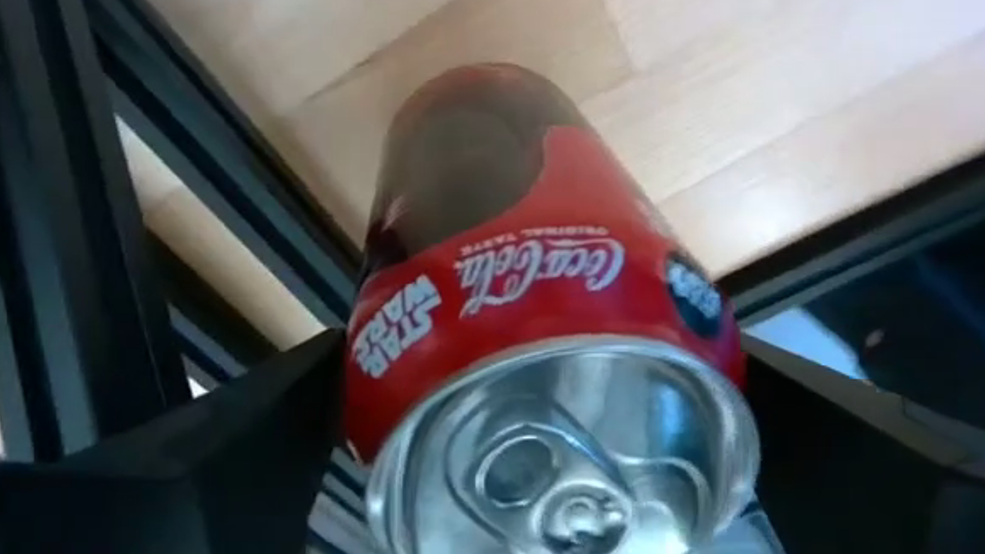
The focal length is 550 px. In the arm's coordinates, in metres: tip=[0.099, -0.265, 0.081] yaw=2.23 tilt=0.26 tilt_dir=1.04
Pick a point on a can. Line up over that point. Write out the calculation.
Can: pixel (549, 420)
Spot straight below the gripper: (524, 351)
Offset right in the picture: about -0.004 m
Offset up in the picture: about 0.019 m, after correcting for the viewing angle (in raw pixels, the point is below the landing spot)
Picture right, in the arm's axes = (cos(yaw), sin(yaw)) = (cos(2.23), sin(2.23)) = (-0.612, 0.790)
Picture up, in the arm's axes = (-sin(yaw), cos(yaw)) = (-0.790, -0.612)
Move = offset right * picture right + offset up * picture up = -0.004 * (-0.612, 0.790) + 0.019 * (-0.790, -0.612) = (-0.013, -0.015) m
Target = tip + move = (0.099, -0.265) + (-0.013, -0.015) = (0.086, -0.280) m
Length of the move = sqrt((-0.013)^2 + (-0.015)^2) = 0.01985 m
Already lined up (within 0.02 m)? 0.01985 < 0.02, so yes
